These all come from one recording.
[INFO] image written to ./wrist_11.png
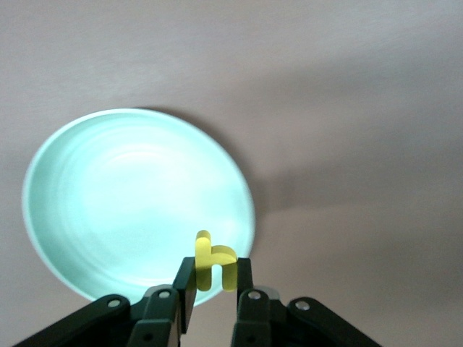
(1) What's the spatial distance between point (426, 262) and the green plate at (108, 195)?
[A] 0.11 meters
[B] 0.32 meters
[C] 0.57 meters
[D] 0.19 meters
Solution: [B]
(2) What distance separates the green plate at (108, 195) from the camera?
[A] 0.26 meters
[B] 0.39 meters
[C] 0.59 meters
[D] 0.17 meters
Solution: [A]
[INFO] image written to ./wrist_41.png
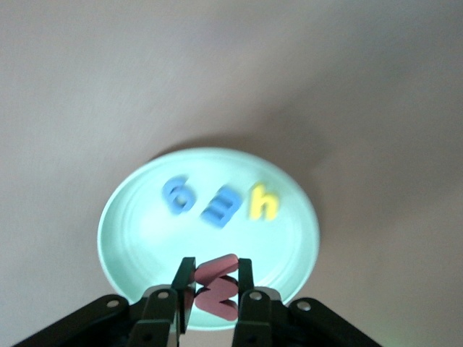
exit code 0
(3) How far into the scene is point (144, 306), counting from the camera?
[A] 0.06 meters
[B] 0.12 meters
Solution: [B]
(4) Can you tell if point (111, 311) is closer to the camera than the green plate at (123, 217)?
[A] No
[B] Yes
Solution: [B]
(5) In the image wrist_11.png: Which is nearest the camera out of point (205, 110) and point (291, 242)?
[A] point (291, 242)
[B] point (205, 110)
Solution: [B]
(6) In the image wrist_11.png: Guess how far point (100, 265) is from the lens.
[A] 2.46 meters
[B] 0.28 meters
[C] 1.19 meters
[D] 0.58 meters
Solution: [B]
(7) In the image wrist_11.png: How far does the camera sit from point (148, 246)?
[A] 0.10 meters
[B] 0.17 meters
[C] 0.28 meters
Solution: [C]
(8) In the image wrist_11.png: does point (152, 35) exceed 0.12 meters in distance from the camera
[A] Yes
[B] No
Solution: [A]
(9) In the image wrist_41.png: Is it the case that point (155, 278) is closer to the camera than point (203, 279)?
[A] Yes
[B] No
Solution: [B]
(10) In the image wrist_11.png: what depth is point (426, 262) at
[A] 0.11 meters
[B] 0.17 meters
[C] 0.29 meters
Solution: [C]
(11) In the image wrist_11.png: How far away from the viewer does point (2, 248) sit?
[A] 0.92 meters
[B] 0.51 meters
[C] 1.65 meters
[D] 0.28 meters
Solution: [D]
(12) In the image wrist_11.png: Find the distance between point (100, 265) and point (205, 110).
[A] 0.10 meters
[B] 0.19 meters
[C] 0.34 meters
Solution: [B]
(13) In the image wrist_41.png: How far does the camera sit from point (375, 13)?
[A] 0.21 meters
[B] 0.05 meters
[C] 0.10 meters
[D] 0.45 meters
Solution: [A]
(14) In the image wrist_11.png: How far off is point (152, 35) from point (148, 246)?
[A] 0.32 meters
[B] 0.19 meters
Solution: [B]
